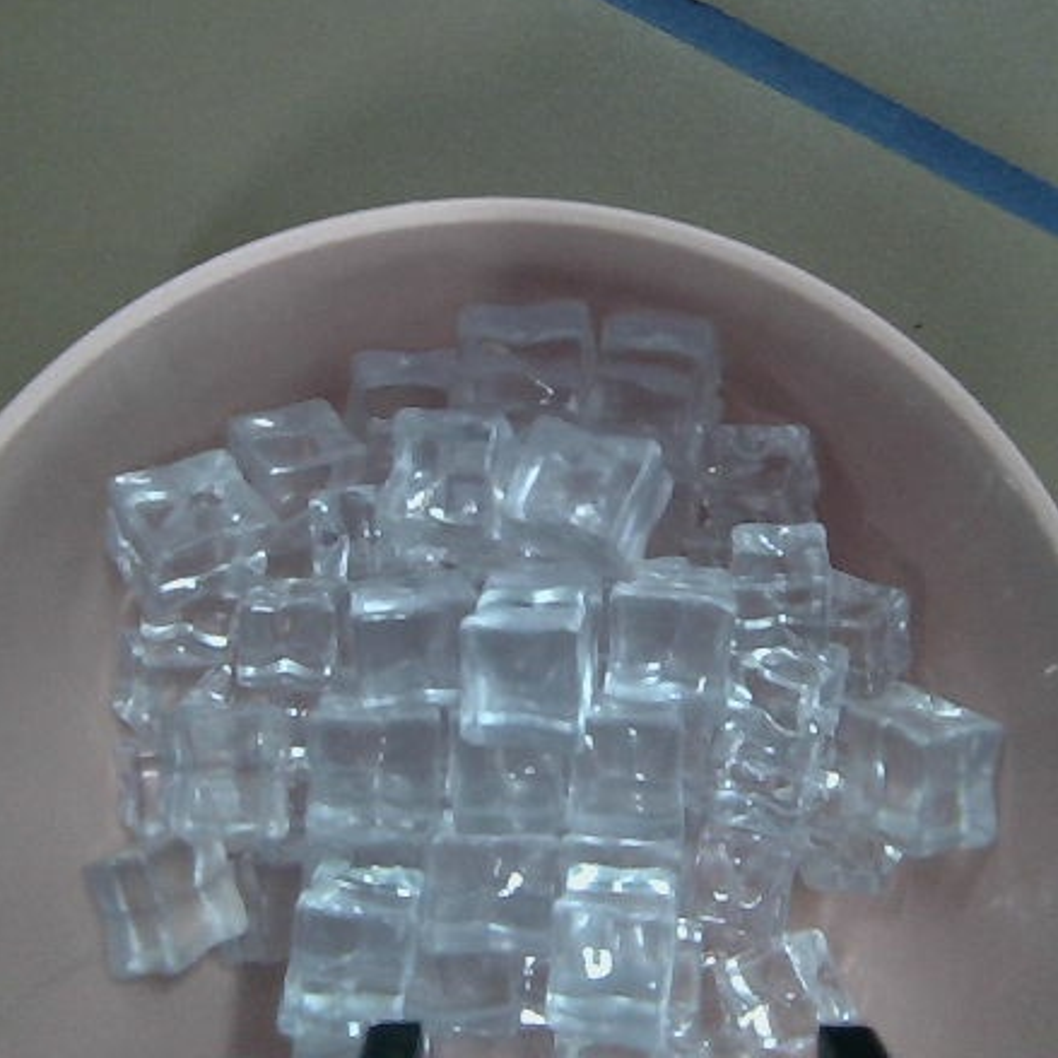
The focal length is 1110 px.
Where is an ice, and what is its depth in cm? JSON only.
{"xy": [169, 902], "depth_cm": 22.3}
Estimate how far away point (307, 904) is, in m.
0.212
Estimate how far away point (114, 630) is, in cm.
22.5
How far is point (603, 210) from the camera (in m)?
0.162
